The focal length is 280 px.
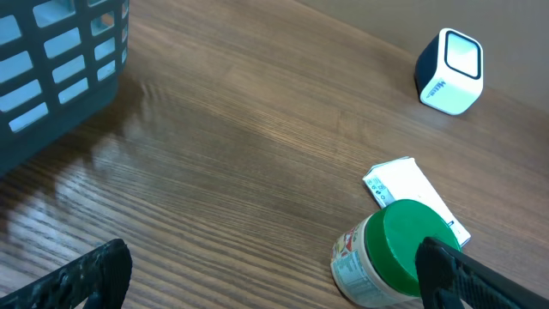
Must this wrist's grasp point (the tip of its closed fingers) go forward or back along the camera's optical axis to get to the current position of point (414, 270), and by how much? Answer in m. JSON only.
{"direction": "forward", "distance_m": 0.084}

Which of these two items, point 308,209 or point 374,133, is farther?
point 374,133

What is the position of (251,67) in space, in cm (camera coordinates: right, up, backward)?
(-3.3, 12.2, -38.6)

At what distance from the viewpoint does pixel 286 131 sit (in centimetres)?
33.4

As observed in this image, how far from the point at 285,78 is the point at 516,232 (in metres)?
0.371

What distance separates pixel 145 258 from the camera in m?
0.210

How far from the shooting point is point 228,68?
14.49 inches

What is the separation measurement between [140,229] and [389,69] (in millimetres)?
483

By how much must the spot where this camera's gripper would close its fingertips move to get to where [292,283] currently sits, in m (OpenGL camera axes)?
(0.015, -0.074, -0.139)

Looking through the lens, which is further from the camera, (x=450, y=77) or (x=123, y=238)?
(x=450, y=77)

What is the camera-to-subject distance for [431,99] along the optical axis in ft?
1.537

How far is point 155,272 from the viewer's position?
0.678 ft

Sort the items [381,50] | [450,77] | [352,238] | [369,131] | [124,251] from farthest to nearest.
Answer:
1. [381,50]
2. [450,77]
3. [369,131]
4. [352,238]
5. [124,251]

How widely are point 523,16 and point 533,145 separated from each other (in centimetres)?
23.7

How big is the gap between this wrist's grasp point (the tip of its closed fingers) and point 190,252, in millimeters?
150

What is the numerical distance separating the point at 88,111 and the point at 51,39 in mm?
99

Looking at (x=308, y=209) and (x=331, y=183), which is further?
(x=331, y=183)

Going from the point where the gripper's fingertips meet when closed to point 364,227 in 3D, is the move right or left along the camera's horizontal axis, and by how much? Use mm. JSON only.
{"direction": "right", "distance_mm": 69}

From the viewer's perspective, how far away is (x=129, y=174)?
0.798 feet

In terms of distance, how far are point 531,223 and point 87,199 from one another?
1.757 ft

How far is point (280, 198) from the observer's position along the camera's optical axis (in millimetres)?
278

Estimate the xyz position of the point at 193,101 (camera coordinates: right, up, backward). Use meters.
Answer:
(-0.093, 0.061, -0.315)

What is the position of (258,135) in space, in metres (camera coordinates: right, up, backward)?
(-0.019, 0.023, -0.318)

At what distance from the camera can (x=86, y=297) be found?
7.2 cm

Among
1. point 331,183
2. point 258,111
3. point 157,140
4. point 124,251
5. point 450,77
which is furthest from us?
point 450,77

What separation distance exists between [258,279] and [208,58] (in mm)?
279

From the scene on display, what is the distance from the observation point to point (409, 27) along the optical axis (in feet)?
1.816
